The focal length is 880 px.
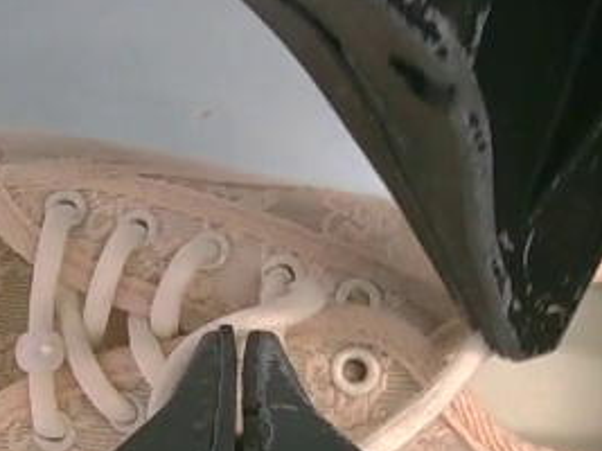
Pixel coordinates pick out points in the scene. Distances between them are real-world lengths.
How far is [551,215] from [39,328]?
99 mm

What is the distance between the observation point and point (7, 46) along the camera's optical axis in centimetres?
23.4

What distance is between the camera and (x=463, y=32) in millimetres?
89

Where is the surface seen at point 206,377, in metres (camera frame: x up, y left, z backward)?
(-0.021, 0.013, -0.122)

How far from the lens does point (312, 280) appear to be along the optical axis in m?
0.17

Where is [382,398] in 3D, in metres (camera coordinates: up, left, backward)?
(-0.032, -0.015, -0.164)

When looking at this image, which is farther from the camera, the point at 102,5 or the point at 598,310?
the point at 102,5

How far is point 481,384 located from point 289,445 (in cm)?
10.9

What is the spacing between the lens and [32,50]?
23.5 cm

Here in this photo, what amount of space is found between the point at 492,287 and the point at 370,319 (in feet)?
0.12

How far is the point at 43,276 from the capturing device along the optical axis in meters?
0.17

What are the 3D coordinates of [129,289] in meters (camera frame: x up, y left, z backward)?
(-0.013, 0.034, -0.175)

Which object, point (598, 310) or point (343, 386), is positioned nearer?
point (343, 386)

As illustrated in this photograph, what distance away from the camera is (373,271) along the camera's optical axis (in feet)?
0.57

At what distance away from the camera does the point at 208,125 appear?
240 millimetres

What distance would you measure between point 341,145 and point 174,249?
8.0cm

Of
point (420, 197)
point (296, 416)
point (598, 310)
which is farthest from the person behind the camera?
point (598, 310)

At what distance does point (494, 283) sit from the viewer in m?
0.14

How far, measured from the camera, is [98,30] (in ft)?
0.78

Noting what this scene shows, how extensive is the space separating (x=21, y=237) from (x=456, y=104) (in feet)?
0.36

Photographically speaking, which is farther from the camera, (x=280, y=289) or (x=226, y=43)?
(x=226, y=43)

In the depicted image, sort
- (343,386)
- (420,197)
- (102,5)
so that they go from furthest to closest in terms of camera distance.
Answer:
(102,5) → (343,386) → (420,197)

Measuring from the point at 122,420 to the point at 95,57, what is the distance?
0.355ft
